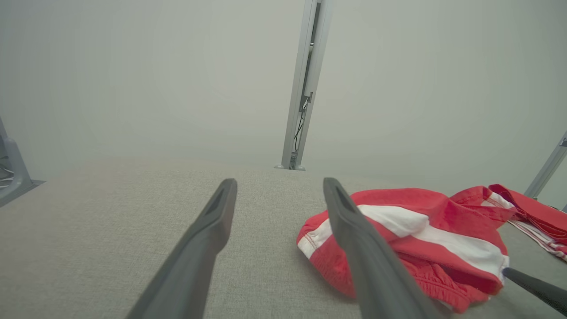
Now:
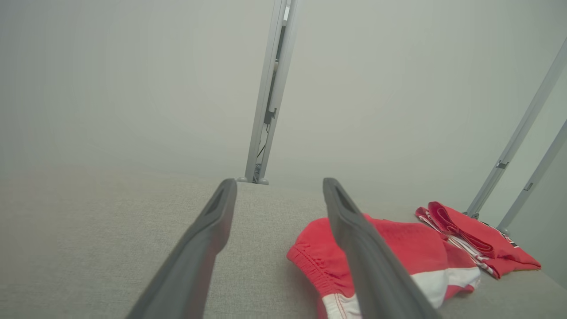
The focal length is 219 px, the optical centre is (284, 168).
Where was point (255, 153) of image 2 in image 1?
[291, 140]
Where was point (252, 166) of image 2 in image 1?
[288, 154]
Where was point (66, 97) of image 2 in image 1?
[113, 95]
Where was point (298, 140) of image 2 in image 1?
[335, 125]
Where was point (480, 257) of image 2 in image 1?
[554, 244]
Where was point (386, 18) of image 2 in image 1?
out of view
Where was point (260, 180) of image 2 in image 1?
[297, 168]
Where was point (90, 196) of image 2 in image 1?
[146, 186]
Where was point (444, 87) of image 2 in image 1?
[500, 56]
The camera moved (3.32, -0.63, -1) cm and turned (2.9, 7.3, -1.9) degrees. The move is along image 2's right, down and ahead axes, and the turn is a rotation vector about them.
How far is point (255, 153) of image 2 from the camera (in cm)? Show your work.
In image 1: (291, 140)
Lens distortion: small
Corrected for the turn = (291, 140) rotated by (-2.9, -7.3, 1.9) degrees = (264, 151)
Shift in x = 264 - 255 = 9 px, too small to triangulate
Depth by eye ≈ 77.8 cm
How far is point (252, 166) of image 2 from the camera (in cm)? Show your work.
In image 1: (288, 154)
Lens distortion: small
Corrected for the turn = (288, 154) rotated by (-2.9, -7.3, 1.9) degrees = (260, 165)
Shift in x = 260 - 252 = 8 px, too small to triangulate
Depth by eye ≈ 79.7 cm
